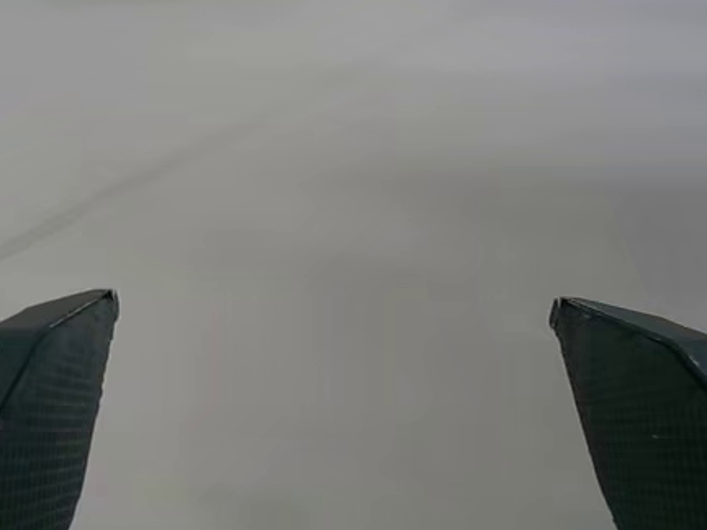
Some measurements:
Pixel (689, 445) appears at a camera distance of 7.2 cm.
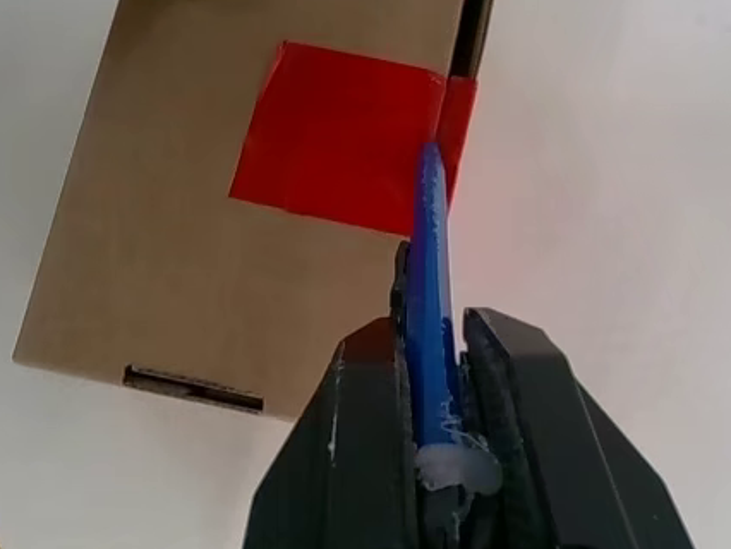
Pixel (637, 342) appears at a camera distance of 21.7 cm.
